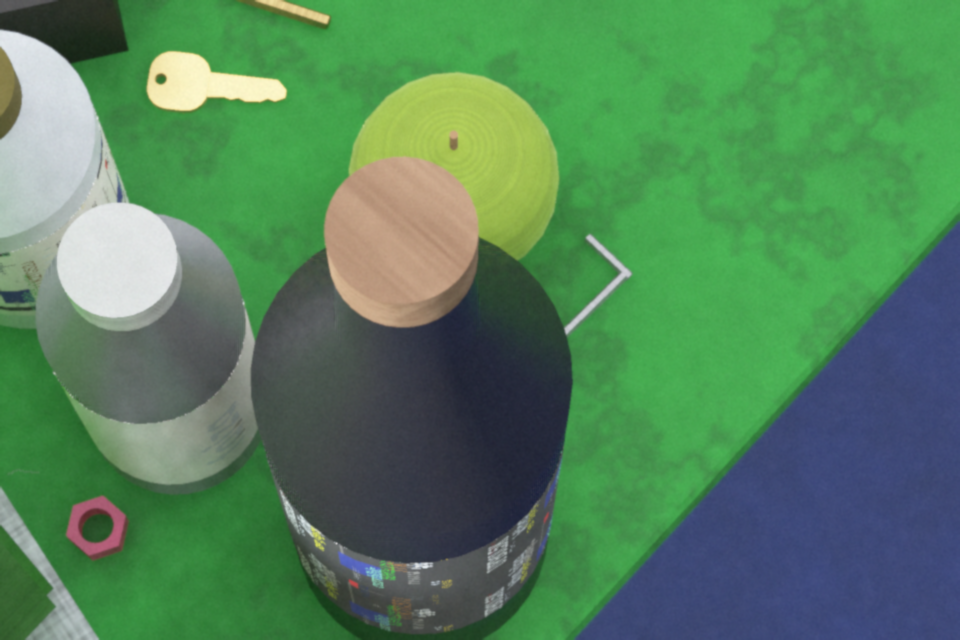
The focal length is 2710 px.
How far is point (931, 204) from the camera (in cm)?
84.6
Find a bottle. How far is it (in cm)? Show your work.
Location: (413, 411)
Edges: (251, 398), (570, 398)
Size in pixels = 570 - 251 = 319 px
Actual size ~ 7.4 cm
Depth = focal length * actual size / size in pixels = 2710 * 7.4 / 319 = 62.9 cm
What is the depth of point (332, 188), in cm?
84.6
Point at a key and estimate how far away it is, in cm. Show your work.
Location: (203, 84)
Edges: (148, 82), (279, 82)
Size in pixels = 279 - 148 = 131 px
Actual size ~ 4.1 cm
Depth = focal length * actual size / size in pixels = 2710 * 4.1 / 131 = 84.8 cm
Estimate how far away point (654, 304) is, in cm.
83.6
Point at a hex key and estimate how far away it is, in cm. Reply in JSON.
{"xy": [605, 290], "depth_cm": 83.5}
